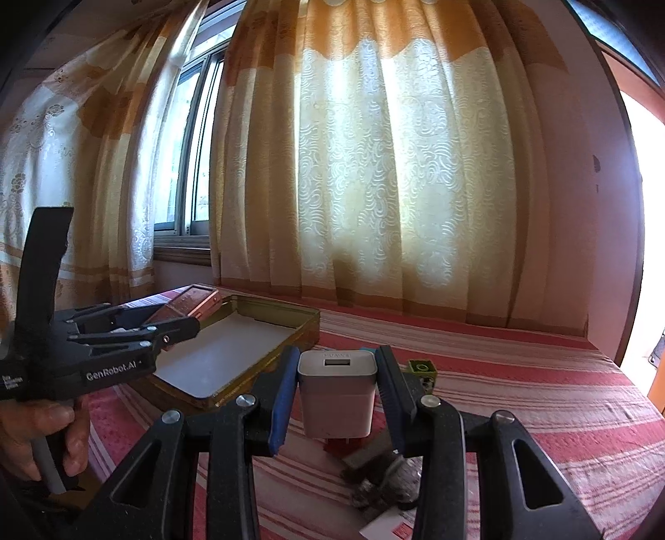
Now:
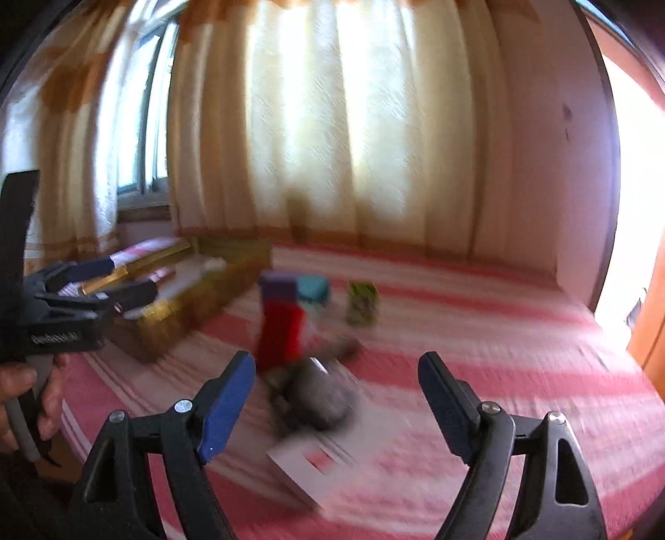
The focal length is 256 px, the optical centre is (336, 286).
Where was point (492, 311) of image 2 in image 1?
[532, 377]
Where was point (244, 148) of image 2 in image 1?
[291, 205]
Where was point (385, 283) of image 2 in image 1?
[436, 352]
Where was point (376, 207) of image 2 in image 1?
[422, 272]
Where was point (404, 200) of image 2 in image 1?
[449, 266]
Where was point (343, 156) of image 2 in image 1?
[390, 220]
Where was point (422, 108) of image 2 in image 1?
[466, 171]
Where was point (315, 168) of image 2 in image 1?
[363, 231]
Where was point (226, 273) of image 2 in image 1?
[284, 343]
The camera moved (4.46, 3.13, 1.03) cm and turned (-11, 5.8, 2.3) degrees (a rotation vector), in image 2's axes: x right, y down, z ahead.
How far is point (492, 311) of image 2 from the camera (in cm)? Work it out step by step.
Same point in image 1: (532, 377)
Lens distortion: too large to triangulate
Depth by eye ≈ 33.0 cm
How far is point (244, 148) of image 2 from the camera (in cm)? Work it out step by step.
Same point in image 1: (291, 205)
Lens distortion: too large to triangulate
Depth by eye ≈ 52.8 cm
